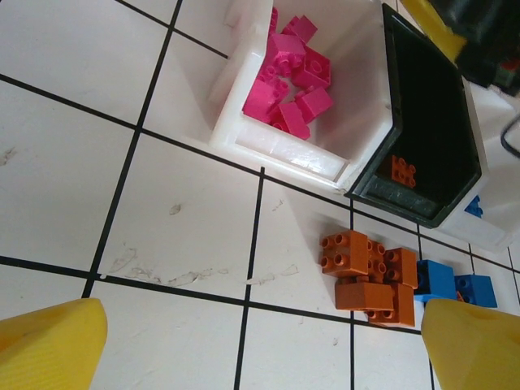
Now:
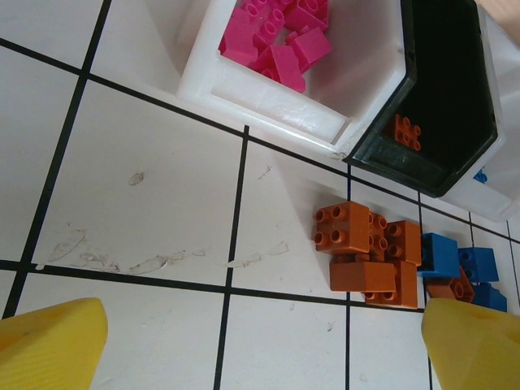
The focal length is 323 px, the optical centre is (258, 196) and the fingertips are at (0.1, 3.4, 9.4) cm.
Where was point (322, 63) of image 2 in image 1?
[325, 116]
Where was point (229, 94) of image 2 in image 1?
[249, 143]
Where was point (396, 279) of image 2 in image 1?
[394, 299]
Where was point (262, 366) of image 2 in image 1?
[275, 371]
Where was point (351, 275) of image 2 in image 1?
[353, 294]
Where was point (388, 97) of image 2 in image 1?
[379, 143]
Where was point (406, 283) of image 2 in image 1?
[403, 304]
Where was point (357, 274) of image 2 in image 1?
[358, 293]
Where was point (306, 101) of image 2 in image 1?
[311, 147]
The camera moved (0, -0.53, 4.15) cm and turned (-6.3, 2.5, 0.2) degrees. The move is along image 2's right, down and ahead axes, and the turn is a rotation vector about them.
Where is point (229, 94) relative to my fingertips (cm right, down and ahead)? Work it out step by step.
Same point in image 1: (249, 143)
Lens distortion: small
With the camera's turn undone = (249, 143) rotated by (6.3, -2.5, -0.2) degrees = (234, 106)
Parallax in y = 106 - 94 = 12 px
Pixels from centre = 106 - 196 = -90 px
Depth = (focal length * move down - pixels from centre * move ahead) / parallax = (323 * (-0.53) - (-90) * 4.15) / 12 = (-171.19 - (-373.5)) / 12 = 202.31 / 12 = 16.9 cm
Right of the camera = (x - centre x) * depth / focal length = (229 - 258) * 16.9 / 323 = -1.5 cm
Down from the camera = (y - centre y) * depth / focal length = (94 - 196) * 16.9 / 323 = -5.3 cm
Offset = (right, down, depth) - fingertips = (-1.5, -5.3, 16.9) - (0.1, 3.4, 9.4) = (-1.6, -8.7, 7.5) cm
If I closed now, would that point be between the fingertips? no
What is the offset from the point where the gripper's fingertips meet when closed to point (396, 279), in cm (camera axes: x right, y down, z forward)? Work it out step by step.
Same point in image 1: (394, 299)
Lens distortion: small
With the camera's turn undone = (394, 299) rotated by (6.3, -2.5, -0.2) degrees = (374, 259)
Parallax in x = 374 - 396 = -22 px
Pixels from centre = 374 - 258 = 116 px
Depth = (focal length * move right - pixels from centre * move ahead) / parallax = (323 * 0 - 116 * 4.15) / (-22) = (0 - 481.4) / (-22) = -481.4 / (-22) = 21.9 cm
Right of the camera ≈ 9.5 cm
Down from the camera ≈ 5.7 cm
Offset = (right, down, depth) - fingertips = (9.5, 5.7, 21.9) - (0.1, 3.4, 9.4) = (9.4, 2.3, 12.5) cm
If I closed now, would that point be between the fingertips? no
